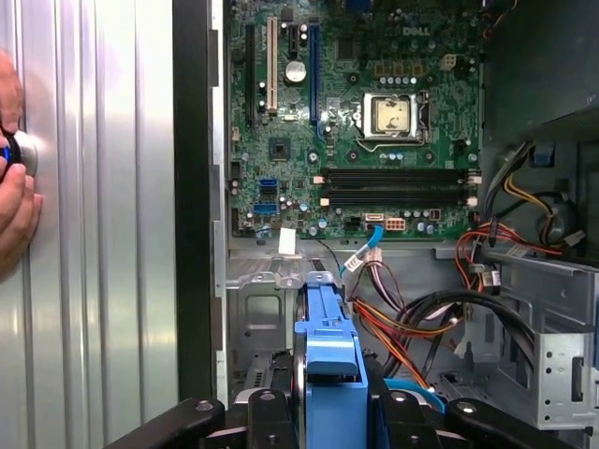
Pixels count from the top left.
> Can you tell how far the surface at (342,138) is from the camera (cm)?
~35.9 cm
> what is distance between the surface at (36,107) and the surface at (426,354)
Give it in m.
~0.473 m
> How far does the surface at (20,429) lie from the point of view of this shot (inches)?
~15.1 in
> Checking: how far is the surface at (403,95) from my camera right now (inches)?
~14.0 in
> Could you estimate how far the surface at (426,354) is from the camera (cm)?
~38.4 cm
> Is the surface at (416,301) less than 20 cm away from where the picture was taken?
no
